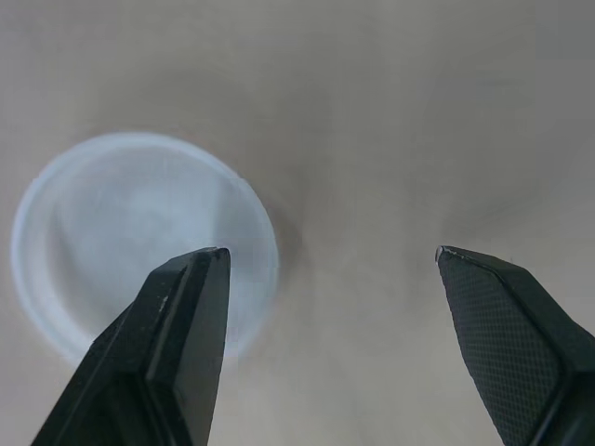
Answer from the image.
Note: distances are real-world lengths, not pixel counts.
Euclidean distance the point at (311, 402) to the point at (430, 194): 0.072 metres
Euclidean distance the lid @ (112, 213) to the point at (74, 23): 0.050 metres
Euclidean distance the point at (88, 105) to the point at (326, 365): 0.098 metres
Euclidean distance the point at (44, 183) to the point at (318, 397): 0.098 metres
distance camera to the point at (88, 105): 0.095 metres
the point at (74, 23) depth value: 0.095 metres
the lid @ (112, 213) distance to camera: 0.100 metres
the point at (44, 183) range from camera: 0.094 metres
